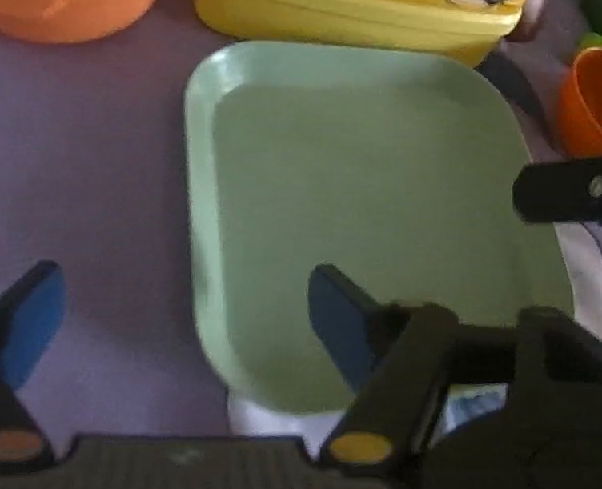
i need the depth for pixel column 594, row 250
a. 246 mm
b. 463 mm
a
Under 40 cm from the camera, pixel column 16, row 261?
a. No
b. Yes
b
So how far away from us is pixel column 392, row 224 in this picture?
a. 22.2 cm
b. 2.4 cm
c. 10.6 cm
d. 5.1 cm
a
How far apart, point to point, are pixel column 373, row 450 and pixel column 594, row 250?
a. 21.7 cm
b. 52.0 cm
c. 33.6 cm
a
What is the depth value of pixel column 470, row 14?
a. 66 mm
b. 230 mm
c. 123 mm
b
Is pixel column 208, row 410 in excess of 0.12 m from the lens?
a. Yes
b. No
a
